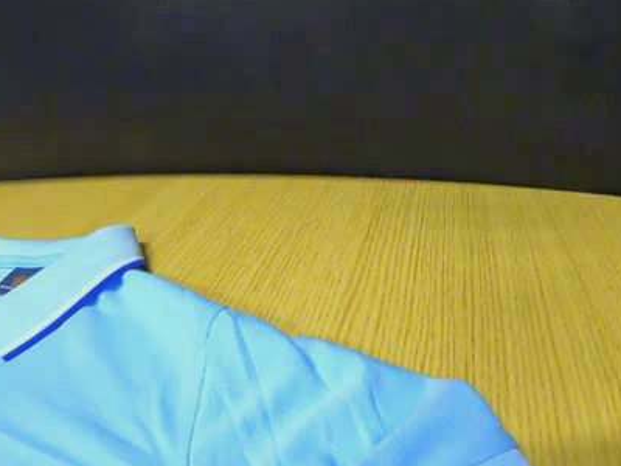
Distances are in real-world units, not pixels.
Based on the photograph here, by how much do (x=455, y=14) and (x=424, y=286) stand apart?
9.24 inches

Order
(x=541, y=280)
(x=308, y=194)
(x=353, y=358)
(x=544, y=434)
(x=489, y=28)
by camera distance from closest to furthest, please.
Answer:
(x=544, y=434)
(x=353, y=358)
(x=541, y=280)
(x=489, y=28)
(x=308, y=194)

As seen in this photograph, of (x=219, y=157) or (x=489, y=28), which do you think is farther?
(x=219, y=157)

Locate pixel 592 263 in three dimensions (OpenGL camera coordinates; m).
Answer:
(0.182, -0.018, -0.285)

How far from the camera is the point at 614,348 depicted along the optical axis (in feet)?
0.692

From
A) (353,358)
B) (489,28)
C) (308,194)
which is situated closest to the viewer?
(353,358)

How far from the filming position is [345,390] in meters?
0.191

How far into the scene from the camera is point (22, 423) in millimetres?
184

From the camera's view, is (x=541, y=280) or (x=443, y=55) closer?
(x=541, y=280)

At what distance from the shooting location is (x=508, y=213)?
0.357 meters

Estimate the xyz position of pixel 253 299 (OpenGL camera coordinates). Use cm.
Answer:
(-3.2, -4.2, -27.6)

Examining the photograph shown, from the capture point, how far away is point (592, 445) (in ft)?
0.522

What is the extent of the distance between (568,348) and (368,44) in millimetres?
283

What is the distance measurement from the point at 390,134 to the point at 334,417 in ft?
0.937

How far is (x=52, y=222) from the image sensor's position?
39.5 centimetres

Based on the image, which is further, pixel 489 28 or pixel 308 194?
pixel 308 194

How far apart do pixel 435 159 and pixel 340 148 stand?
80mm

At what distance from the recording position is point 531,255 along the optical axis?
0.981 ft

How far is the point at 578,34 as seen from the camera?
317 millimetres

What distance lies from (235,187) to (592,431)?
34.5 cm

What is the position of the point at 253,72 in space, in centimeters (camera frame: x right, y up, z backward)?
(-4.8, 14.9, -38.4)

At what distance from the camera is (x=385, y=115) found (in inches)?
15.34

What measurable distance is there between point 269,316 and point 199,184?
0.220 meters
